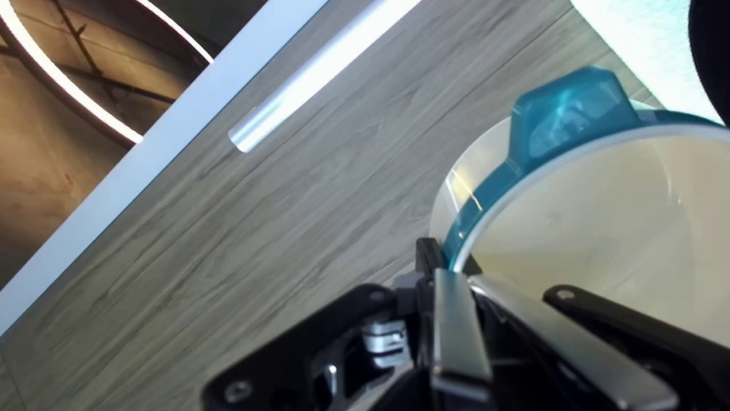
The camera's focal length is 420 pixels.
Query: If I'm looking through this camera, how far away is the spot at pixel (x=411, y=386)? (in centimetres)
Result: 8.5 centimetres
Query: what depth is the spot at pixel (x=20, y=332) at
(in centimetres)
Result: 143.3 centimetres
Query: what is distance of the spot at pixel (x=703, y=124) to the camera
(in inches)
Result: 5.1 inches
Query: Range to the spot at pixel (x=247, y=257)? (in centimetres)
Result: 108.4 centimetres
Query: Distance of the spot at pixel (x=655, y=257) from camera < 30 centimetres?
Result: yes
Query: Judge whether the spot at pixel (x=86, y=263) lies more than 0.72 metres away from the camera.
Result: yes
